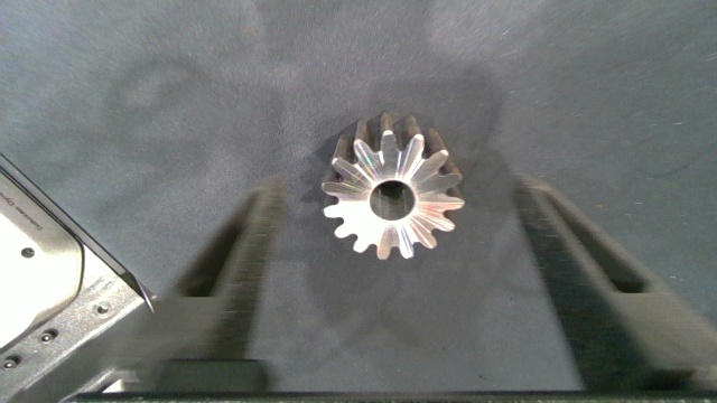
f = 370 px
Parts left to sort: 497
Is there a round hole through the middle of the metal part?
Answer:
Yes, there is
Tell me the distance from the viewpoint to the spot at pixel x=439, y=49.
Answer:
13.0 centimeters.
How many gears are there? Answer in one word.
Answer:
One
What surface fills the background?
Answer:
A dark grey, flat surface
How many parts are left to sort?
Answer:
497 parts
